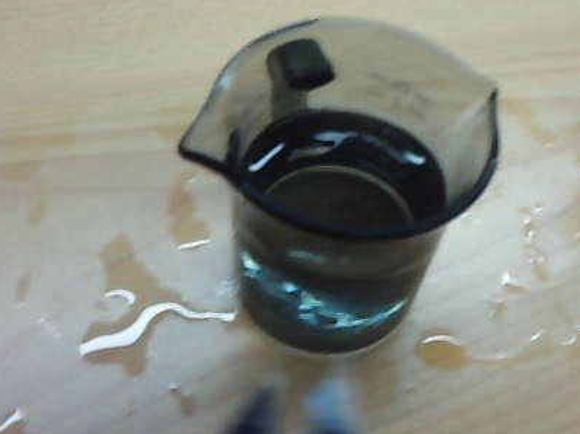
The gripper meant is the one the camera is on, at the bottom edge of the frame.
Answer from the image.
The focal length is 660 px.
[request] To aim at the measuring cup seen at x=351, y=134, where should the TCP go, across and up or down?
[reply] Right: 0.7 cm, up: 0.2 cm
[request] I want to know how far the measuring cup seen at x=351, y=134 is from the camera.
[A] 41.6 cm
[B] 16.6 cm
[C] 26.3 cm
[D] 10.5 cm
[reply] B
